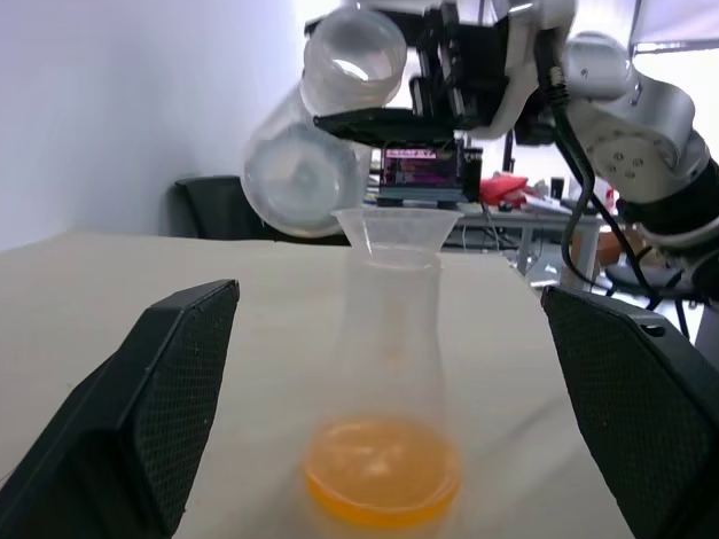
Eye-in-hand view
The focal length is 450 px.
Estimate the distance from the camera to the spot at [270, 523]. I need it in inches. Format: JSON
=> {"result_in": 8.2}
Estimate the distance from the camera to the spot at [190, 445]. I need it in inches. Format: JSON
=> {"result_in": 2.9}
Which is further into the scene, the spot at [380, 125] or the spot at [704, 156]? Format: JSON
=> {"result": "spot at [704, 156]"}
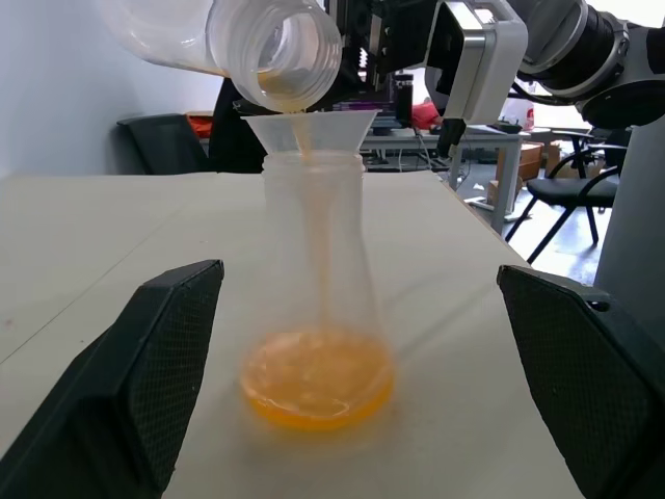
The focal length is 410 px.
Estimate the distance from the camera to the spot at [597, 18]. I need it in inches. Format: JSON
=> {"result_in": 10.5}
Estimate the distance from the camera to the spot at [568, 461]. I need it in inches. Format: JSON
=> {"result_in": 3.1}
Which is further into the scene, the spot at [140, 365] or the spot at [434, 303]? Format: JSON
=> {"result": "spot at [434, 303]"}
